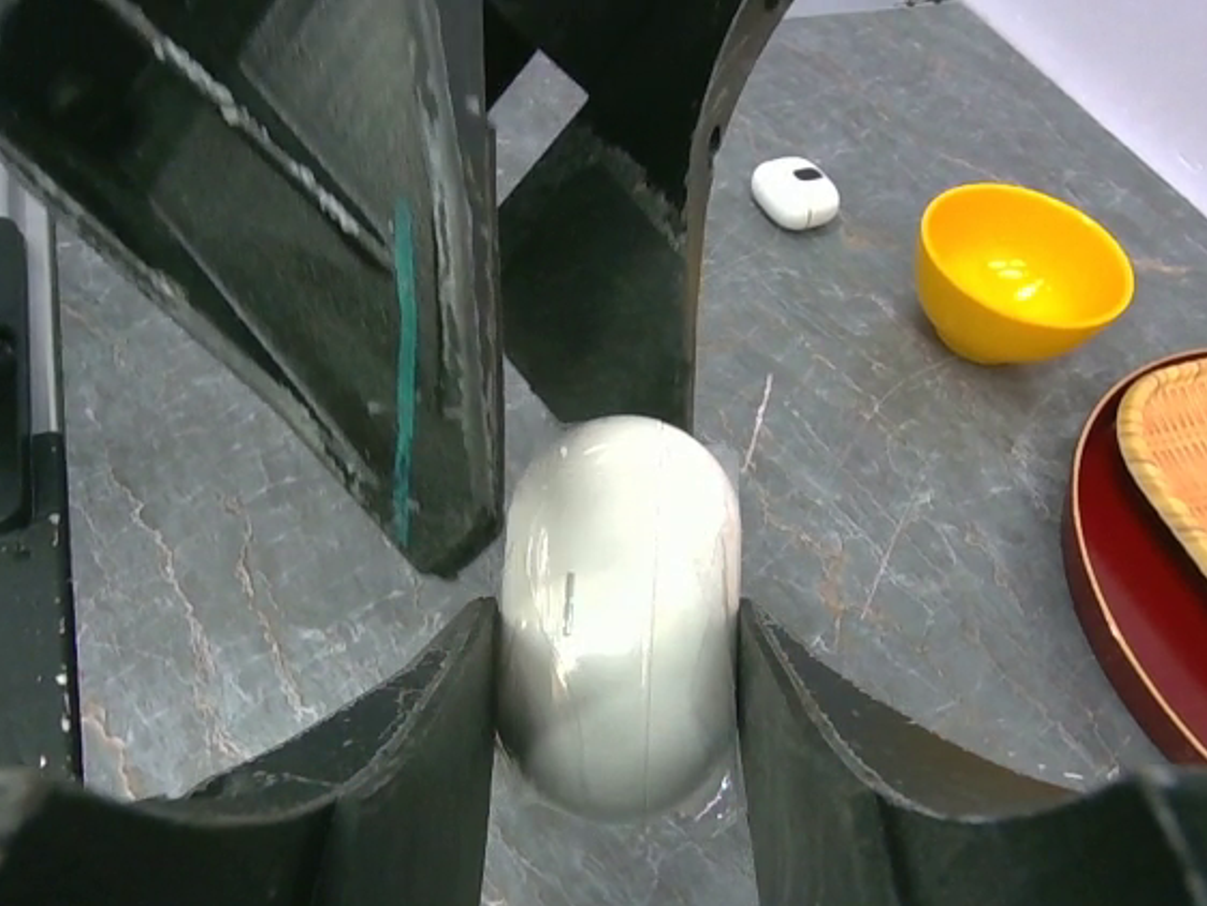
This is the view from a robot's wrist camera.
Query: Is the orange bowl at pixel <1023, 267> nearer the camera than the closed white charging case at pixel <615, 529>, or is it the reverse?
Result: The closed white charging case.
